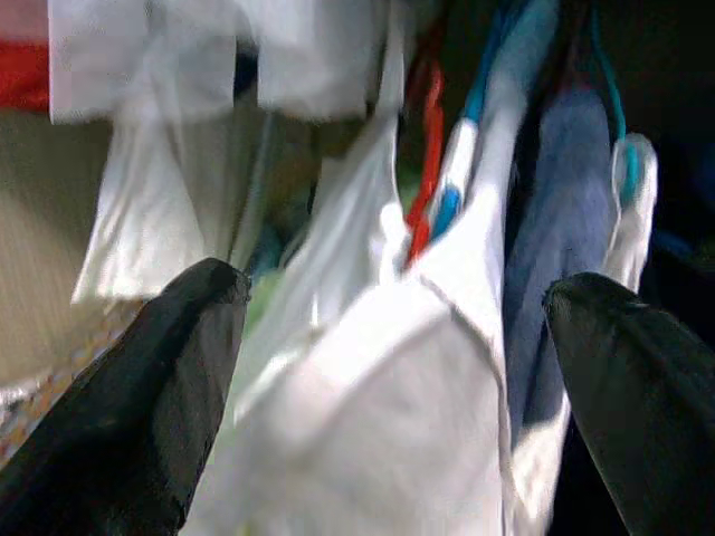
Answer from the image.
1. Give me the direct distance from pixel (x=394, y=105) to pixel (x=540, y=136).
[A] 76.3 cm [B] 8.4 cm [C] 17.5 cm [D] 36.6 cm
[B] 8.4 cm
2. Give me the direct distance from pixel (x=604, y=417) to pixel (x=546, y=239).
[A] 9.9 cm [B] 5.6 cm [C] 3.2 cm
[A] 9.9 cm
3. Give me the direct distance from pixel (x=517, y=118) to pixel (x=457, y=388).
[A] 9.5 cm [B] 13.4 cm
[B] 13.4 cm
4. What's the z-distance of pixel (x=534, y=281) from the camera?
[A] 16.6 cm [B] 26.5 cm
[A] 16.6 cm
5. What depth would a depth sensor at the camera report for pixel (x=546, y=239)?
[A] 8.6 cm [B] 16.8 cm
[B] 16.8 cm
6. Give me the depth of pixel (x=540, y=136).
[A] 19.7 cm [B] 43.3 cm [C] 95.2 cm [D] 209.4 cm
[A] 19.7 cm
